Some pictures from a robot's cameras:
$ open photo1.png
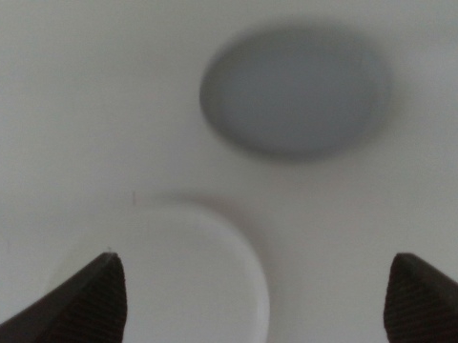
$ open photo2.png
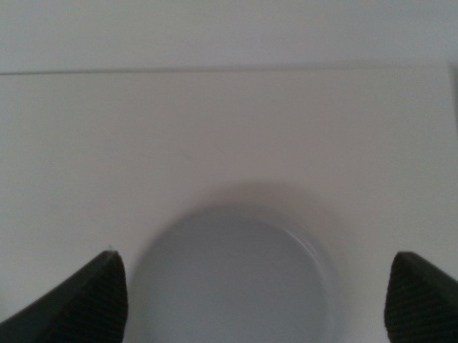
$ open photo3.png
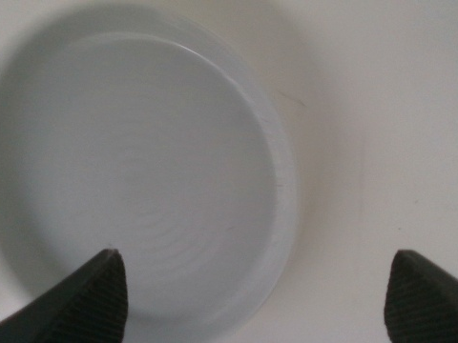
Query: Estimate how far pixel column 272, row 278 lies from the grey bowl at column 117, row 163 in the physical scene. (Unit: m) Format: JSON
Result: {"estimate_m": 0.104}
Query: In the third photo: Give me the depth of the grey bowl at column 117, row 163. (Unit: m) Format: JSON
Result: {"estimate_m": 0.237}
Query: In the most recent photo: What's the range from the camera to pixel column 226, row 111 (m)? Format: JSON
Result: {"estimate_m": 0.220}
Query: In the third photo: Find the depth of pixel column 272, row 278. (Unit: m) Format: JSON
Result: {"estimate_m": 0.227}
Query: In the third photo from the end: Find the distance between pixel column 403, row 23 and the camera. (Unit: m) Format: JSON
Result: {"estimate_m": 0.464}
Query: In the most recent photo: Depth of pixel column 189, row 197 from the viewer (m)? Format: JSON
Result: {"estimate_m": 0.229}
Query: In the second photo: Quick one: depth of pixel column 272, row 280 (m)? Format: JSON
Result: {"estimate_m": 0.379}
